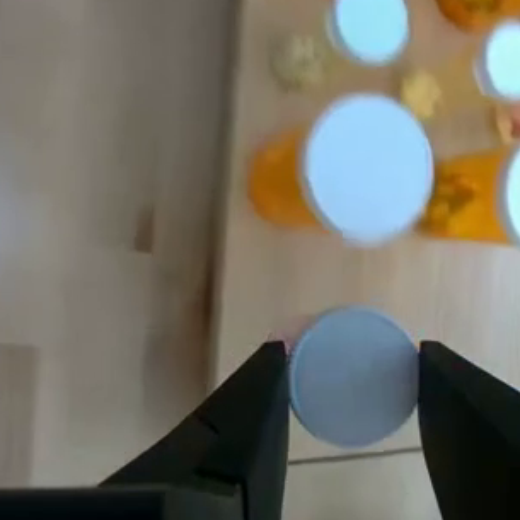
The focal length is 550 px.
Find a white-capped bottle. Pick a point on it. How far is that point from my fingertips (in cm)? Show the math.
Where the fingertips would meet: at (369, 374), depth ≈ 10.9 cm
White-capped bottle: at (352, 379), depth ≈ 9.8 cm
Forward = object depth − fingertip depth = 9.8 − 10.9 = -1.1 cm
Right of the fingertips ≈ -0.4 cm
Down from the fingertips ≈ -0.1 cm
Distance = √(forward² + right² + down²) = √((-1.1)² + (-0.4)² + (-0.1)²) = 1.2 cm
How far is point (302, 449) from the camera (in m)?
0.25
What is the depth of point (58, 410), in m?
0.24
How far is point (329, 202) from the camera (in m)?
0.16
